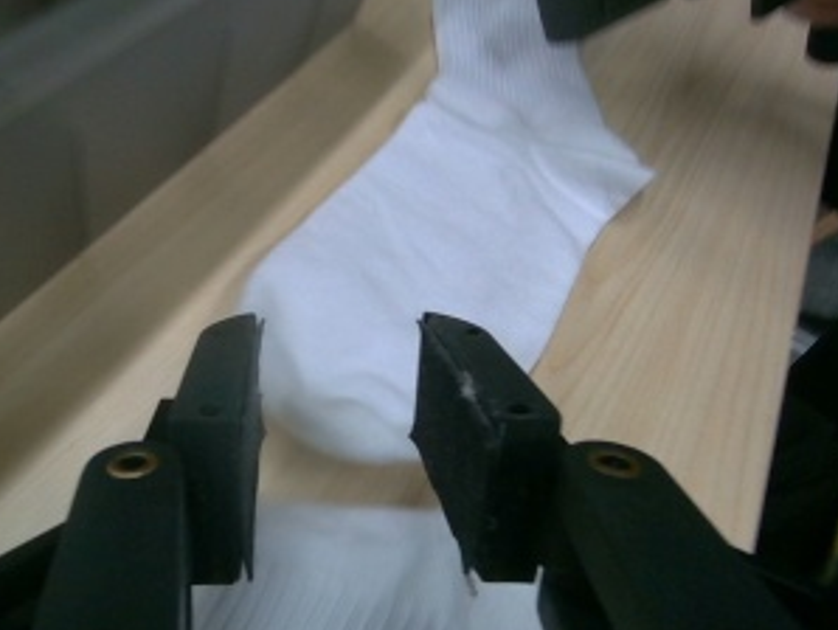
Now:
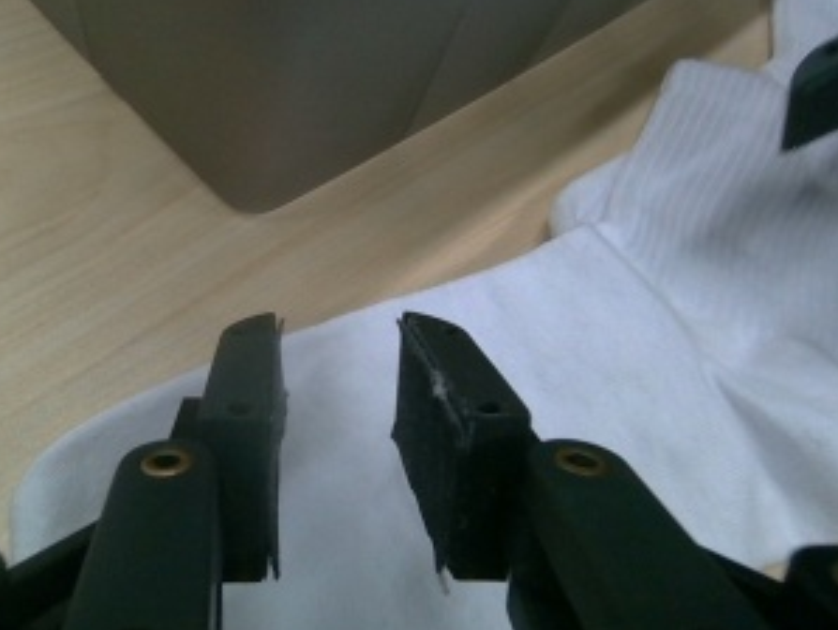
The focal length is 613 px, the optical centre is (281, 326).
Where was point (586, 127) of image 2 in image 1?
[176, 293]
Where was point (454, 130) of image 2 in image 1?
[4, 343]
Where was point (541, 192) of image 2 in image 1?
[114, 400]
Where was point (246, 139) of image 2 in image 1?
out of view
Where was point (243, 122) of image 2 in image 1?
out of view
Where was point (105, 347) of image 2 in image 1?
out of view
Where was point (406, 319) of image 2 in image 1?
on the gripper
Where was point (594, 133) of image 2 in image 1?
[186, 298]
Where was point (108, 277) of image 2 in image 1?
out of view
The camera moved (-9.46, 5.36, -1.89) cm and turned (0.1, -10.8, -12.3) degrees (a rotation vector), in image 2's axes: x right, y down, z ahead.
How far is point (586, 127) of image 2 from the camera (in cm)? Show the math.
Match in image 1: (176, 293)
Lens distortion: small
Without the rotation = (176, 293) rotated by (-0.1, 10.8, 12.3) degrees = (301, 285)
Parallax in x = 301 − 586 = -285 px
Pixels from centre = 301 − 281 = 20 px
Depth = (focal length × move right − pixels from centre × move ahead) / parallax = (613 × (-9.46) − 20 × (-1.89)) / (-285) = (-5798.98 − (-37.8)) / (-285) = -5761.18 / (-285) = 20.2 cm
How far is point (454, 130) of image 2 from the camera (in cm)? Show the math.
Match in image 1: (4, 343)
Lens distortion: small
Without the rotation = (4, 343) rotated by (-0.1, 10.8, 12.3) degrees = (135, 299)
Parallax in x = 135 − 454 = -319 px
Pixels from centre = 135 − 281 = -146 px
Depth = (focal length × move right − pixels from centre × move ahead) / parallax = (613 × (-9.46) − (-146) × (-1.89)) / (-319) = (-5798.98 − 275.94) / (-319) = -6074.92 / (-319) = 19.0 cm
